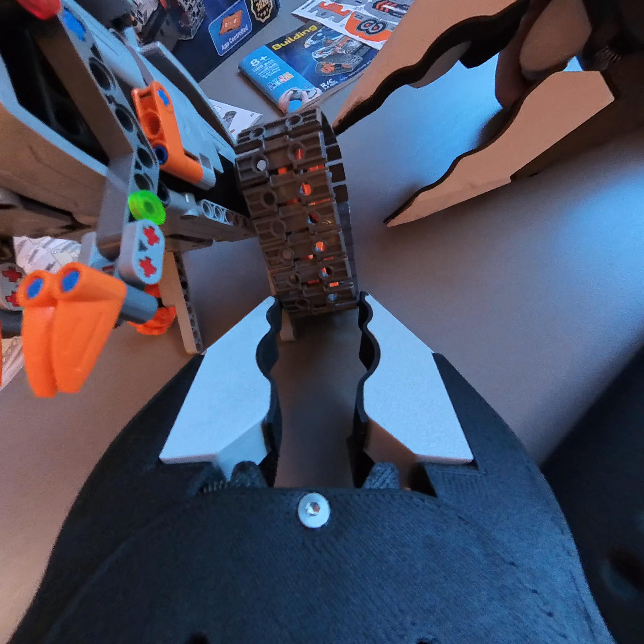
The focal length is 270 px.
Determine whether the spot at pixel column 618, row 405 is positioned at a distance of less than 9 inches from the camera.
Yes

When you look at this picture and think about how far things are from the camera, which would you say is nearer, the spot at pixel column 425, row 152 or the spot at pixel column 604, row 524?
The spot at pixel column 604, row 524 sits closer.

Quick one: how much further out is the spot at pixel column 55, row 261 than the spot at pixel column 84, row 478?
Looks like 2.1 inches.

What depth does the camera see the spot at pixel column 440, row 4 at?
About 4.6 inches.

